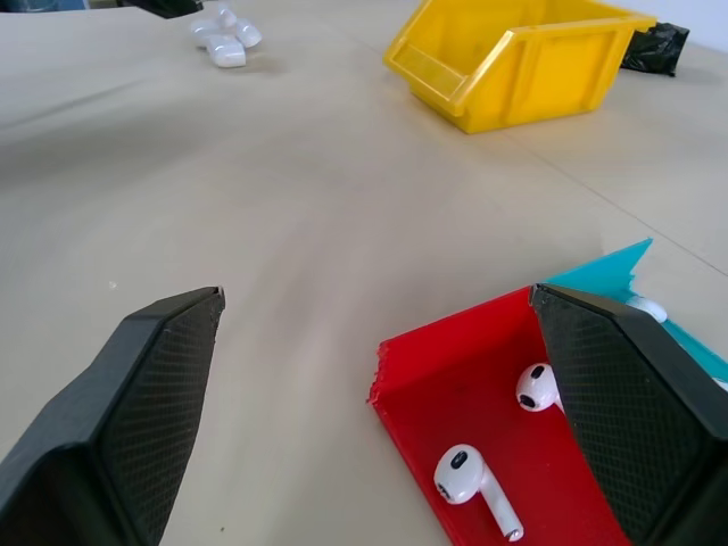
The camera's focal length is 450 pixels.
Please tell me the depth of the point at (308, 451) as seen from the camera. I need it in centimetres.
19
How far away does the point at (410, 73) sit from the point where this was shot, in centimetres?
41
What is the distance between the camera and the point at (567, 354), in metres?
0.09
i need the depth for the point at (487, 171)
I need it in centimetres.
36
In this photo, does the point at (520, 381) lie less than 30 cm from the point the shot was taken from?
Yes.
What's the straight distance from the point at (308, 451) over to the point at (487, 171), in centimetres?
27
